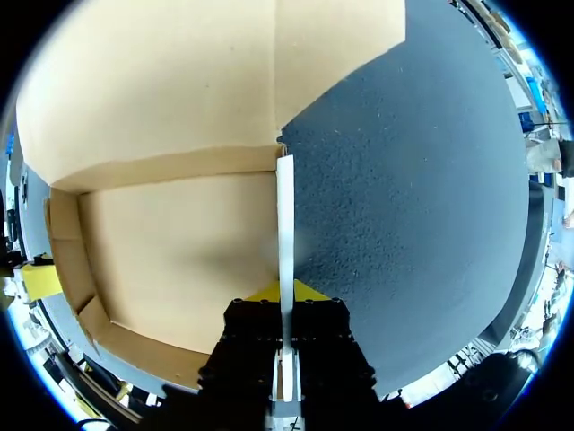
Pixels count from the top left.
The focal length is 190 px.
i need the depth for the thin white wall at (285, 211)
68 millimeters
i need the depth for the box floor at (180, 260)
104 millimeters
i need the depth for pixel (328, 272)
109 millimeters
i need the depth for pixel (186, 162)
96 millimeters
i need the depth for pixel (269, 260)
107 millimeters
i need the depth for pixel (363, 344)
121 millimeters
